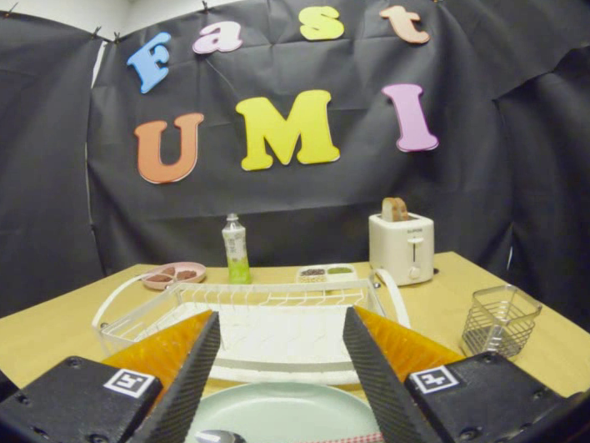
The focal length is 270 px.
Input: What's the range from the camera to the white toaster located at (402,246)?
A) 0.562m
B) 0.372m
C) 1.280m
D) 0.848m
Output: A)
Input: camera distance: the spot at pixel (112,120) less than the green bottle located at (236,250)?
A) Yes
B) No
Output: B)
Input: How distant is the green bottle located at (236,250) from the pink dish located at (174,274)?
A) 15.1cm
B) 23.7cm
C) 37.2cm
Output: B)
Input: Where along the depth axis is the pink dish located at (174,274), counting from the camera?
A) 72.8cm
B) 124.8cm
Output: A)
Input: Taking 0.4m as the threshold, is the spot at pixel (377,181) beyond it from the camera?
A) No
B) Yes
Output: B)
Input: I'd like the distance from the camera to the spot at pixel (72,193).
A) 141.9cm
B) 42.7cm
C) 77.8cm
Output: C)
